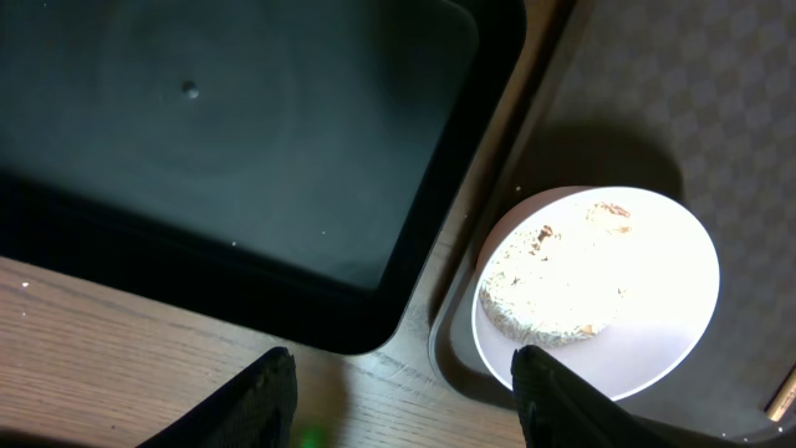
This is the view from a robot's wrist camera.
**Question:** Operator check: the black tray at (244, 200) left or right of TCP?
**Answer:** left

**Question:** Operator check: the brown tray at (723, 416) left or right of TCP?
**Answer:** right

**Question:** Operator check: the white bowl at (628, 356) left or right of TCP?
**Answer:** right

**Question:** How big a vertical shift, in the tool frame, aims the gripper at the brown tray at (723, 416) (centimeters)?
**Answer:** 17.4 cm down

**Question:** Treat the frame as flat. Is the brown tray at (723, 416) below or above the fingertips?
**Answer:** below

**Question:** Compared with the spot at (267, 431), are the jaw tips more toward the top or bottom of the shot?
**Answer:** top

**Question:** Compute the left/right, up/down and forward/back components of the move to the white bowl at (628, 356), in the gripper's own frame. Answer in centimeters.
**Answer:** 12.1 cm right, 8.3 cm down and 8.9 cm forward

